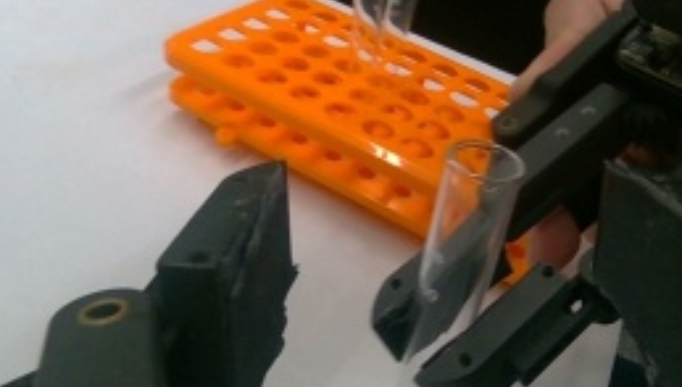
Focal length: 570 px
Operator: How far away from the viewer does the orange rack at <343, 90> sit?
A. 10 centimetres
B. 31 centimetres
C. 21 centimetres
D. 15 centimetres
Robot: B
Operator: What's the z-distance of the spot at <646, 109> from the camera?
A. 15 centimetres
B. 9 centimetres
Robot: A
Operator: How long would a straight line from the spot at <9, 14> to the orange rack at <343, 90> be?
A. 50 centimetres
B. 26 centimetres
Robot: B
